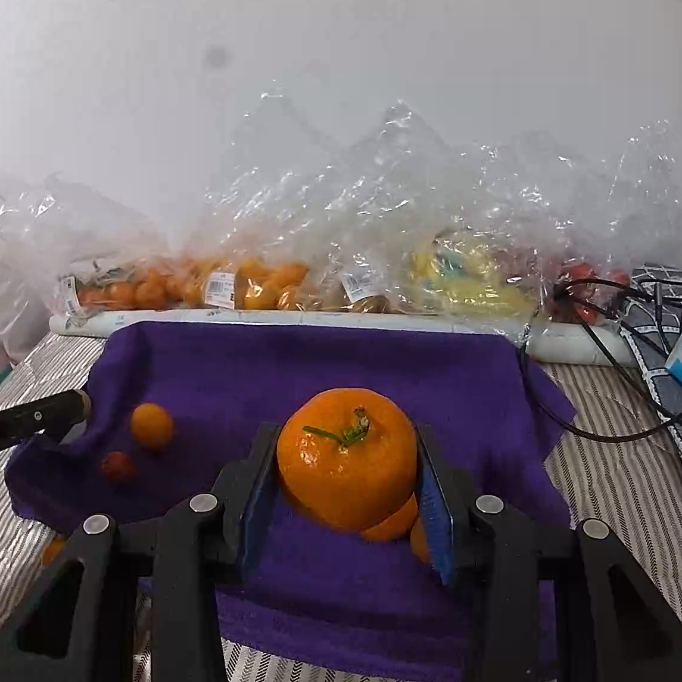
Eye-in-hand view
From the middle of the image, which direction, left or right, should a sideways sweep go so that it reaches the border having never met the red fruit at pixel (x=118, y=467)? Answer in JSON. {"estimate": "right"}
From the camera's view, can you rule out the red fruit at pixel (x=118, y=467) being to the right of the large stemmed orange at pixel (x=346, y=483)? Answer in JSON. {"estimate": "yes"}
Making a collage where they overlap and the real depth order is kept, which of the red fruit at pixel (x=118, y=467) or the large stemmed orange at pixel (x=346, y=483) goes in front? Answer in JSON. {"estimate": "the large stemmed orange"}
